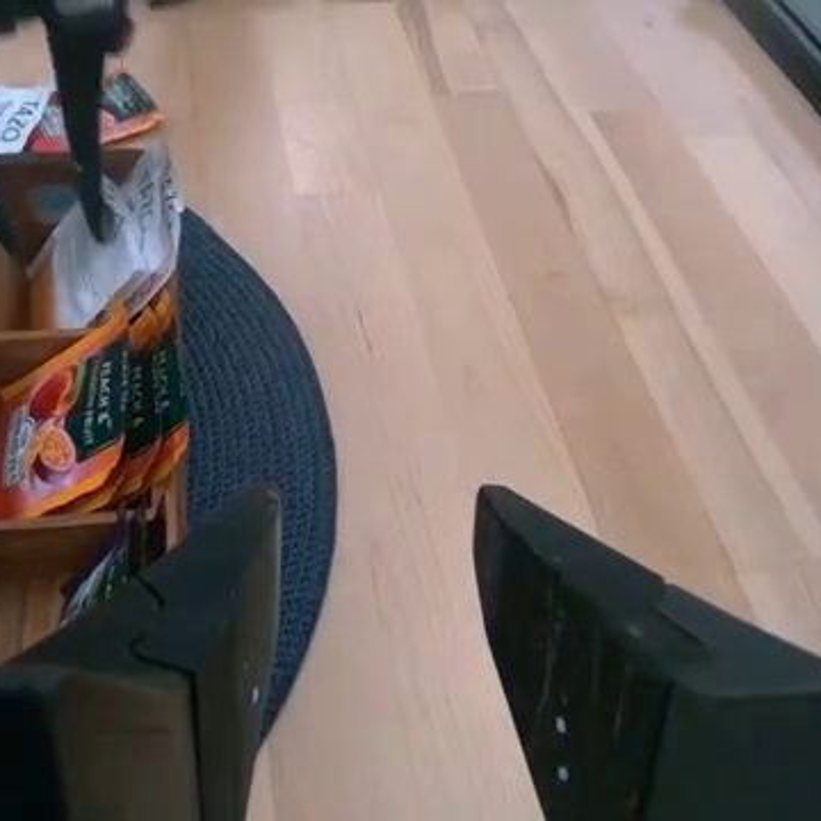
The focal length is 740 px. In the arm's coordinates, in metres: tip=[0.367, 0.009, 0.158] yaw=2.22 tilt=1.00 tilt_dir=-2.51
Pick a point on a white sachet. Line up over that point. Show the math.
White sachet: at (124, 220)
Where the gripper would land: (336, 766)
Error right in the image ≈ -0.085 m
Error up in the image ≈ 0.182 m
Image right, in the arm's axes = (cos(yaw), sin(yaw)) = (cos(2.22), sin(2.22)) = (-0.605, 0.797)
Image up, in the arm's axes = (-sin(yaw), cos(yaw)) = (-0.797, -0.605)
Move = error right · image right + error up · image up = -0.085 · (-0.605, 0.797) + 0.182 · (-0.797, -0.605) = (-0.094, -0.178) m
New position = tip + move = (0.367, 0.009) + (-0.094, -0.178) = (0.273, -0.169) m
Distance to move = √((-0.094)² + (-0.178)²) = 0.201 m
Lined up before moving (within 0.02 m)? 0.201 ≥ 0.02, so no
